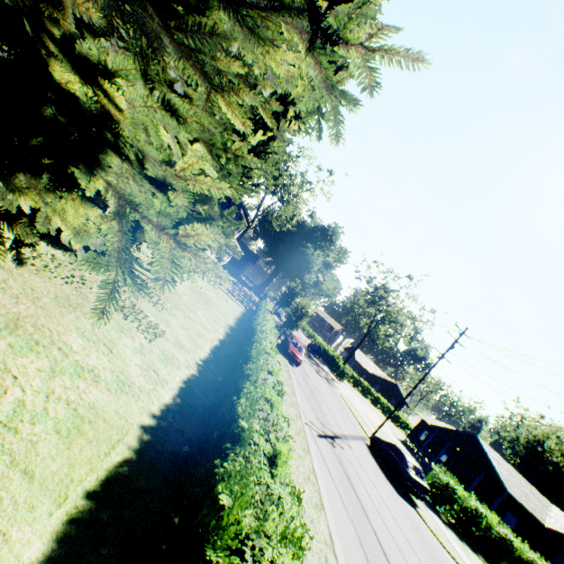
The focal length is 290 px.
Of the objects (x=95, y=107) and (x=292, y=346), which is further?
(x=292, y=346)

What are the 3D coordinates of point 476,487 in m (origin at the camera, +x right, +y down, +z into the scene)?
(21.01, 22.33, 31.36)

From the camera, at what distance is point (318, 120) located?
6050mm

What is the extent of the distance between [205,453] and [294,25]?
6277mm

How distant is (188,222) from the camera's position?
5.03 metres

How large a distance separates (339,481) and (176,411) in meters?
7.65

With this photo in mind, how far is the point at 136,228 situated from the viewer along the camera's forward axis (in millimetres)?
13500

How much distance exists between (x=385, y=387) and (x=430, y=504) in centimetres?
4868

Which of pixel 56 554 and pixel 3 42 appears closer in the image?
pixel 3 42

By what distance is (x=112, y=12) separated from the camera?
3024mm

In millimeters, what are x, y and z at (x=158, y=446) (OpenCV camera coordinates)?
(-2347, 3115, 5451)

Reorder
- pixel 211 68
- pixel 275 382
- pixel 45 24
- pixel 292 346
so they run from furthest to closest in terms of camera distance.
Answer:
pixel 292 346 → pixel 275 382 → pixel 211 68 → pixel 45 24

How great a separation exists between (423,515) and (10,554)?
19.4 m

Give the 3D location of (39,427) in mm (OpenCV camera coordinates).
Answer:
(-3424, 2054, 4054)

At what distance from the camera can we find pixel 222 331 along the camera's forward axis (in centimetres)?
1613

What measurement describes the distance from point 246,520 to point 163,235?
3144 millimetres

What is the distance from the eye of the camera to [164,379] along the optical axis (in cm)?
751

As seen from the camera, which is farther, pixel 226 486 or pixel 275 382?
pixel 275 382

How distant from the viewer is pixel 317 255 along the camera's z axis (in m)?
72.8

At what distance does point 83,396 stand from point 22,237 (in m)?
3.44

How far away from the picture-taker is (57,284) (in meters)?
7.37

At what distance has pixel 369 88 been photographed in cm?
338

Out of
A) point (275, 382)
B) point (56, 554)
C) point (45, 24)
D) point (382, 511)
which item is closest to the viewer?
point (45, 24)
